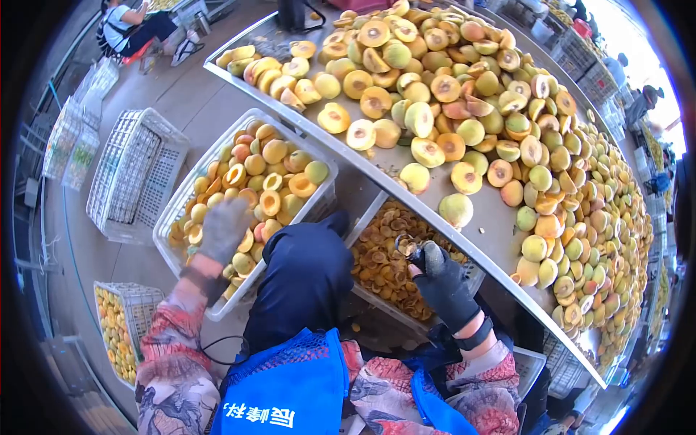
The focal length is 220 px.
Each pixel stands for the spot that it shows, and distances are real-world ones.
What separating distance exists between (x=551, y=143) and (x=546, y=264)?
0.903 feet

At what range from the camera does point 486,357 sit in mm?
237

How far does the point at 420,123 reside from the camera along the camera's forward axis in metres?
0.36

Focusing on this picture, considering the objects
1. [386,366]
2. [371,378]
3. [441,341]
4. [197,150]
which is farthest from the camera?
[197,150]

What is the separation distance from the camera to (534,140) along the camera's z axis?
33.1cm

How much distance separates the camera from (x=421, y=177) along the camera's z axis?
382 millimetres

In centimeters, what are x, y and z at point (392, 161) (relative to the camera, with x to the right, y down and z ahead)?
(7.8, -9.0, 41.5)

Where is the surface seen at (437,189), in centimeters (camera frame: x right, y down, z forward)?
(17.4, -3.8, 42.9)

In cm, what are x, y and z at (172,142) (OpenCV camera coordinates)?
(-90.3, -33.8, 82.0)

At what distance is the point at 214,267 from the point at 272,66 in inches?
17.26

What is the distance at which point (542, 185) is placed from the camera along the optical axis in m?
0.33

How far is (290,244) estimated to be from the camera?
311 mm

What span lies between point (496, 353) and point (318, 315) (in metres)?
0.29

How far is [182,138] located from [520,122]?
119.3cm

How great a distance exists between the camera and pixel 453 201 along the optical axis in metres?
0.37

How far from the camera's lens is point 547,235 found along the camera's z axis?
338 mm

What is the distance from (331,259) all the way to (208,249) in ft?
0.65

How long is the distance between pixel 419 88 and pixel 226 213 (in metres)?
0.43

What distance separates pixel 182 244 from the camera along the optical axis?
555 millimetres

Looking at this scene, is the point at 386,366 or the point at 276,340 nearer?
the point at 386,366

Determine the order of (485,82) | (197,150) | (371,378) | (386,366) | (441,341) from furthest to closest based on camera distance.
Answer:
(197,150)
(485,82)
(441,341)
(386,366)
(371,378)

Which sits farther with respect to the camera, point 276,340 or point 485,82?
point 485,82

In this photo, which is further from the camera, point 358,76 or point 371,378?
point 358,76
